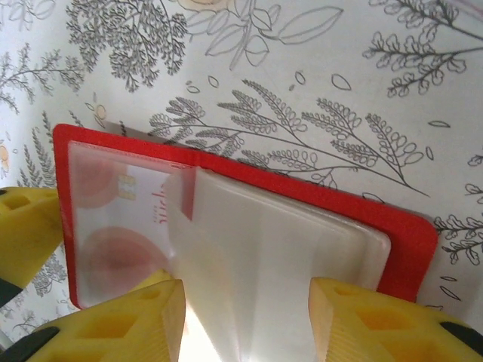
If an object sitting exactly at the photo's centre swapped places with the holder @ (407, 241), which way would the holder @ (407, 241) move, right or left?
Left.
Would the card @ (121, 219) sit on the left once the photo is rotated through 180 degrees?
No.
